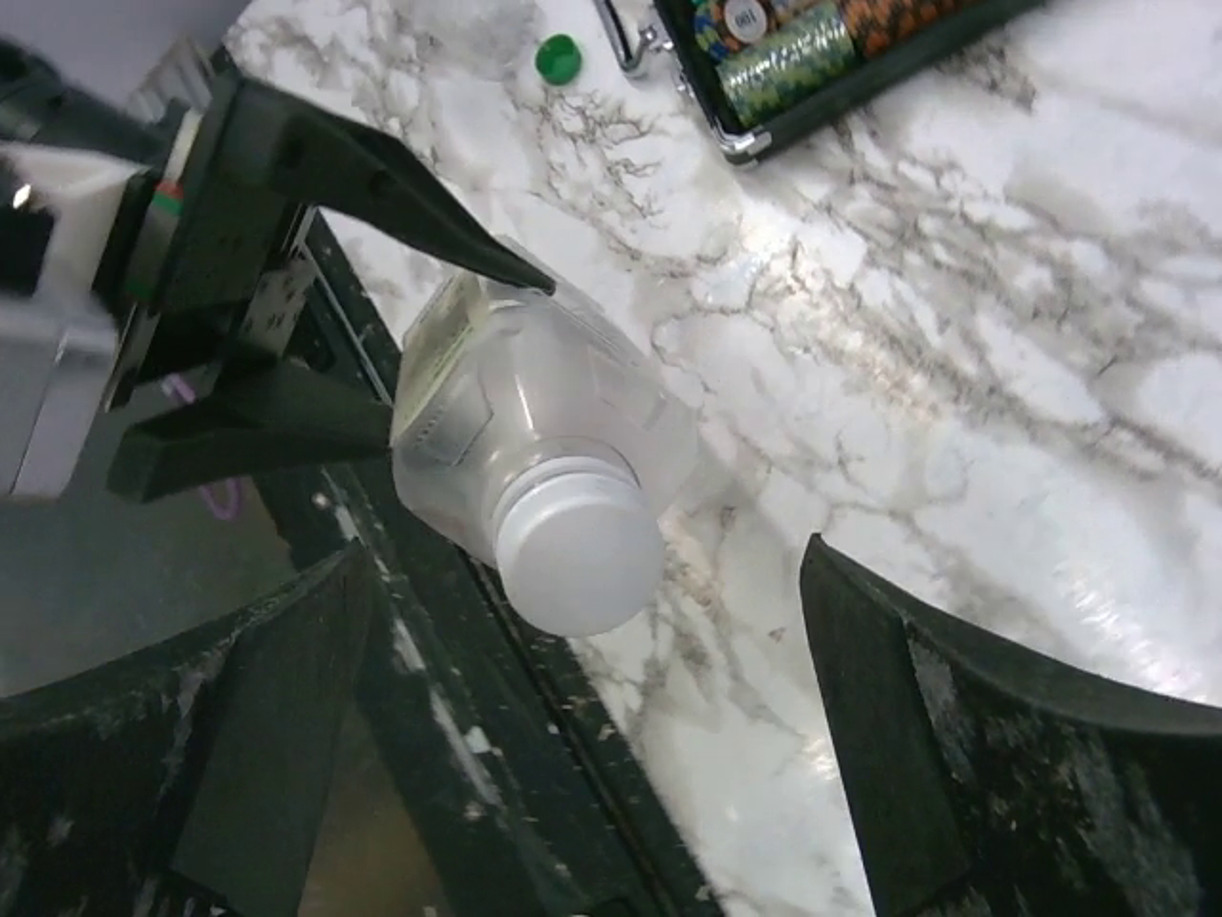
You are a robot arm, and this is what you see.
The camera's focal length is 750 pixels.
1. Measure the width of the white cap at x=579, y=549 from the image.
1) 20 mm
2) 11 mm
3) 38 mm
3
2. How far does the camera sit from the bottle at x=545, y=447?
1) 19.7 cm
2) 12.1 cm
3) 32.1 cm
1
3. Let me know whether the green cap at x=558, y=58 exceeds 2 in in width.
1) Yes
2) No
2
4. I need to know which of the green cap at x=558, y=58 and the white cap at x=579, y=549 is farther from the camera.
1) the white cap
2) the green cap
2
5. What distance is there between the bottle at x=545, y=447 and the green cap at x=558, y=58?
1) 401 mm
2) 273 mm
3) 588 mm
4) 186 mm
1
